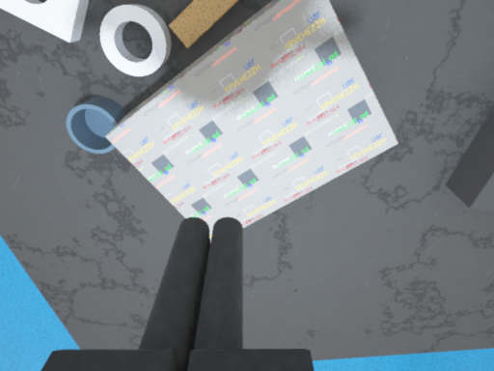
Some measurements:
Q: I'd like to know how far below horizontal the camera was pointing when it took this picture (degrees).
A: about 59 deg
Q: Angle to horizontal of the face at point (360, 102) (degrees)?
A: about 0 deg
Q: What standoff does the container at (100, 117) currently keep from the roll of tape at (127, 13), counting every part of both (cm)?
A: about 3.7 centimetres
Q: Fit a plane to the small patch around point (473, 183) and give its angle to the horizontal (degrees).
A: about 90 deg
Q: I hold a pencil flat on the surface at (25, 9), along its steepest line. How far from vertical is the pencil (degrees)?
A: about 90 deg
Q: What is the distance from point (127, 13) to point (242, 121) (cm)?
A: about 12.6 centimetres
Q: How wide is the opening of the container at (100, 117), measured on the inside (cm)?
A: about 4.0 centimetres
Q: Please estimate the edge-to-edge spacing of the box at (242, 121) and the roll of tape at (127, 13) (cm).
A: about 1.4 centimetres
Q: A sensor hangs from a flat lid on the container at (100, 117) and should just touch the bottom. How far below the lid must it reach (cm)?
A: about 2.6 centimetres
